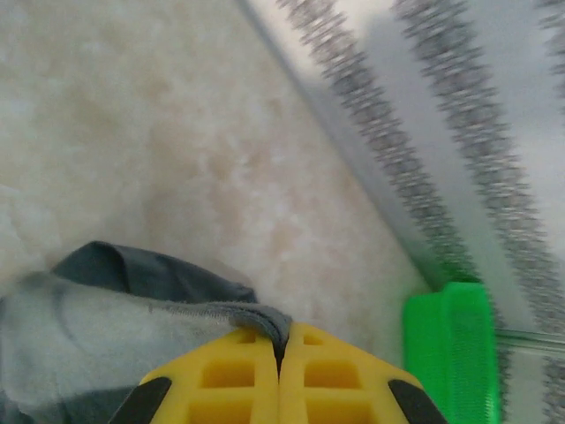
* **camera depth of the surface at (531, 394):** 76.2 centimeters.
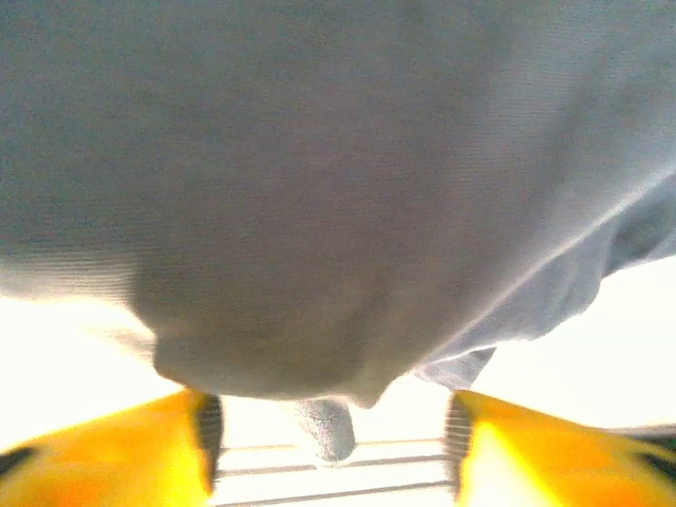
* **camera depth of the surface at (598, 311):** 20.7 centimeters.
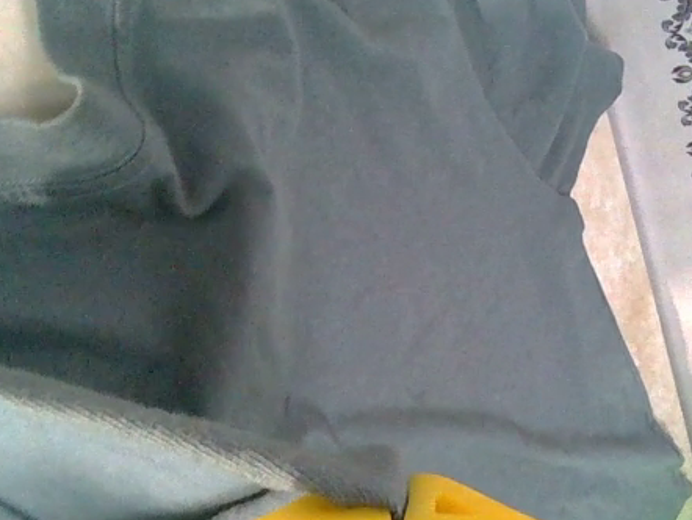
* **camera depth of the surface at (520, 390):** 39.6 centimeters.
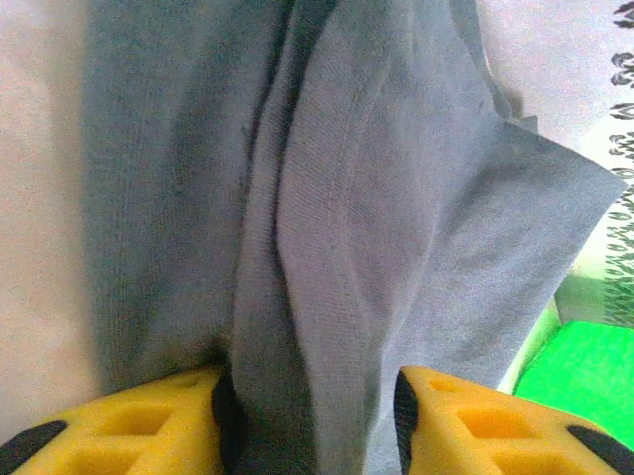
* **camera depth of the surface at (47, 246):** 6.2 centimeters.
